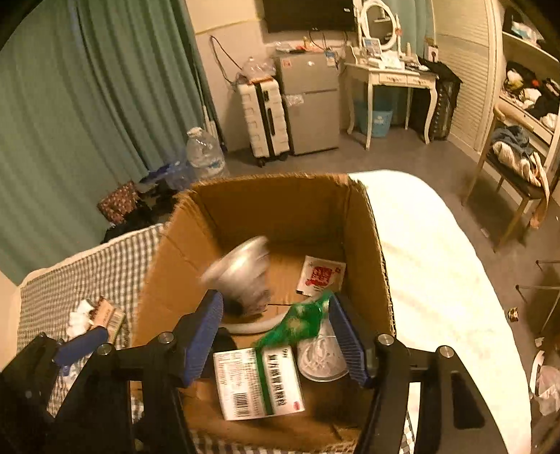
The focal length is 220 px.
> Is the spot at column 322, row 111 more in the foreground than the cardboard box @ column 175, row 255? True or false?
false
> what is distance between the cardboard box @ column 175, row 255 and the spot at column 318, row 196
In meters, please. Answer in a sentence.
A straight line from the cardboard box @ column 175, row 255 to the spot at column 318, row 196 would be 0.188 m long.
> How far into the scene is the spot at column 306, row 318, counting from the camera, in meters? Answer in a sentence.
Looking through the camera, the spot at column 306, row 318 is about 0.193 m away.
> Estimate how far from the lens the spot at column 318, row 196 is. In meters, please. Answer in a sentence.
The spot at column 318, row 196 has a depth from the camera of 0.276 m.
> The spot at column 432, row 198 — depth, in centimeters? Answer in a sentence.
From the lens, the spot at column 432, row 198 is about 40.5 cm away.
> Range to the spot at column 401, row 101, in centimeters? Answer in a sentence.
From the viewpoint of this photo, the spot at column 401, row 101 is 163.5 cm away.
